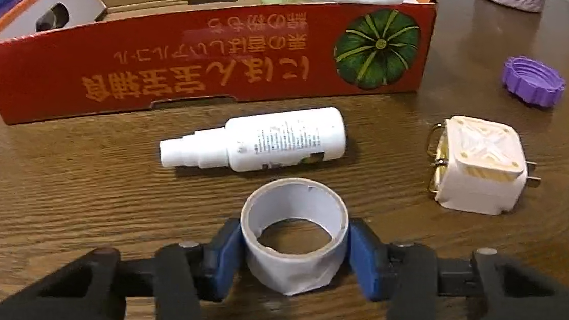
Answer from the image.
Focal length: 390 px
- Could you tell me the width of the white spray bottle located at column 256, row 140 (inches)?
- 1.1 in or so.
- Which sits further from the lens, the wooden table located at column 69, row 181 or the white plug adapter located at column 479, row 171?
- I'd go with the wooden table.
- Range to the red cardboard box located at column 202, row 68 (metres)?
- It's roughly 0.233 m from the lens.
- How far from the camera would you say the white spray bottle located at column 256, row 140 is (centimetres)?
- The depth is 18.9 cm.
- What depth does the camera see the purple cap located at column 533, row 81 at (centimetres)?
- That's 25.6 cm.
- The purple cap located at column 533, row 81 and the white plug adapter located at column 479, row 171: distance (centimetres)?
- About 14.6 cm.
